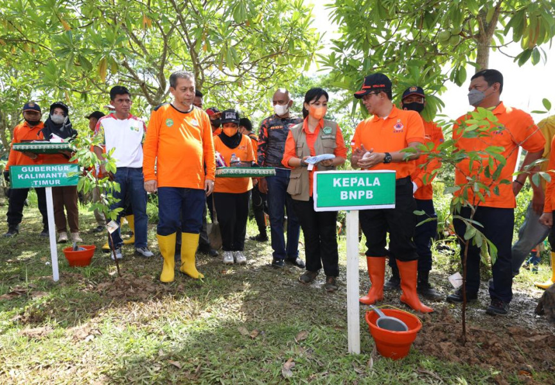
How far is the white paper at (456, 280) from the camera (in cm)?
270.7
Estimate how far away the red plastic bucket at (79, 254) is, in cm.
387.5
